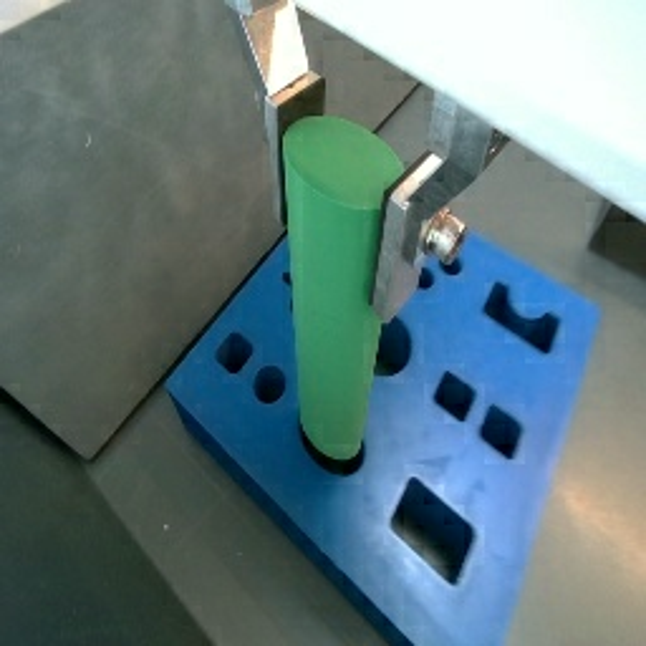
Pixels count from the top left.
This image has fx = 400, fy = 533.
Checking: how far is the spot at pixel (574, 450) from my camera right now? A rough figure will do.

About 30 centimeters from the camera.

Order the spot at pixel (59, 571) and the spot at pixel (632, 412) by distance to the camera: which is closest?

The nearer one is the spot at pixel (59, 571).

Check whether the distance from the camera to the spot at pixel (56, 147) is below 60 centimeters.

yep

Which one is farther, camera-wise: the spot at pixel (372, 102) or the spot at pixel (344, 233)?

The spot at pixel (372, 102) is further away.

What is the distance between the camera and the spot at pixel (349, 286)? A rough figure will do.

Roughly 14 centimeters from the viewpoint.

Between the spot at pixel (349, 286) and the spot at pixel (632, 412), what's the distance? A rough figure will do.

roughly 30 centimeters

